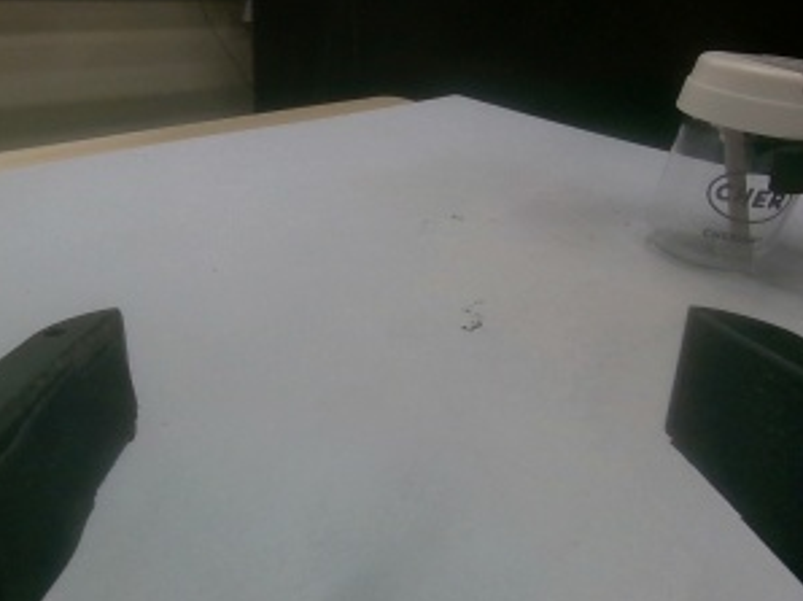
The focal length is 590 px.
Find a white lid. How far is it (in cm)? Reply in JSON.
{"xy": [763, 95], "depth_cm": 30.6}
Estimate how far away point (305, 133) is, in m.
0.525
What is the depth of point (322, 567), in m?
0.161
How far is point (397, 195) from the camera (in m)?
0.417
